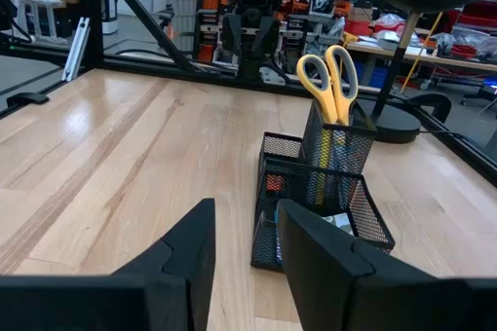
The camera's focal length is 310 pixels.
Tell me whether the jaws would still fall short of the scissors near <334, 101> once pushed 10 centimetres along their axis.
Yes
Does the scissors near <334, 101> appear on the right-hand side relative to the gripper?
Yes
